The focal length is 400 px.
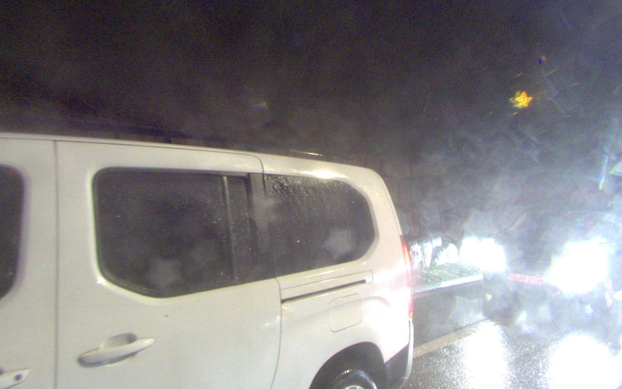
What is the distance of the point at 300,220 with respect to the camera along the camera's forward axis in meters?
2.09

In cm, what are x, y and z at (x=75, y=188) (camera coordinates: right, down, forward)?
(-83, -2, 136)

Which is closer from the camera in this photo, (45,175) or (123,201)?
(45,175)

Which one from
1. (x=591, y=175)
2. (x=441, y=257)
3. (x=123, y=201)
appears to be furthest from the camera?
(x=591, y=175)

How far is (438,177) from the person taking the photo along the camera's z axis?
10.5m

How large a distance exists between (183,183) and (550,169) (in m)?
28.2

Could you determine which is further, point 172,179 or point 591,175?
point 591,175

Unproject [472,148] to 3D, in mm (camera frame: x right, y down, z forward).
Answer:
(8050, -2199, 20336)

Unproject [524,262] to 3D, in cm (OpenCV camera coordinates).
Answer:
(336, 104, 642)

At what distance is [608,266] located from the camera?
20.0 ft

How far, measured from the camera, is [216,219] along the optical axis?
5.64ft

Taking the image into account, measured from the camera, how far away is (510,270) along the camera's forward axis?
6.45 meters

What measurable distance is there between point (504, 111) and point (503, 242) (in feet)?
61.8

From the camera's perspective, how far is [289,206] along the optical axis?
2.03 metres

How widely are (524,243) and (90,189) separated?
6622 millimetres

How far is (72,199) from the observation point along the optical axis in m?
1.33

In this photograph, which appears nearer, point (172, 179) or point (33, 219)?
point (33, 219)

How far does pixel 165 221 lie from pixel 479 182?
11632 millimetres

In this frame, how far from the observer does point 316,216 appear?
217 centimetres

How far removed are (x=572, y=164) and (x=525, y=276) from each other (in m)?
30.6

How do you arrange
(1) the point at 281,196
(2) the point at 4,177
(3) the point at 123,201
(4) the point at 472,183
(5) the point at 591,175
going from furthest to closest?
(5) the point at 591,175 > (4) the point at 472,183 > (1) the point at 281,196 > (3) the point at 123,201 > (2) the point at 4,177

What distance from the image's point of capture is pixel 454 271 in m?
8.92

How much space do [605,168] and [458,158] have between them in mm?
21401
